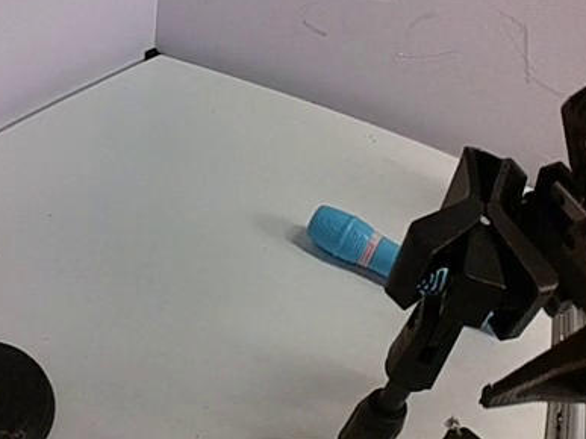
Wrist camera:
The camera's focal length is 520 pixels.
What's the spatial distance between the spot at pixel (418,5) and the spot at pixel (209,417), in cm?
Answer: 64.2 centimeters
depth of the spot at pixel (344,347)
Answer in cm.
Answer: 43.2 centimeters
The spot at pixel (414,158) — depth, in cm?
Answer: 73.2 centimeters
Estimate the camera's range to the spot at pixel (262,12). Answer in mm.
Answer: 816 millimeters
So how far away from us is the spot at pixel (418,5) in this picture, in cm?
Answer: 71.9 centimeters
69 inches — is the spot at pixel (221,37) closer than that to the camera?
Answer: Yes
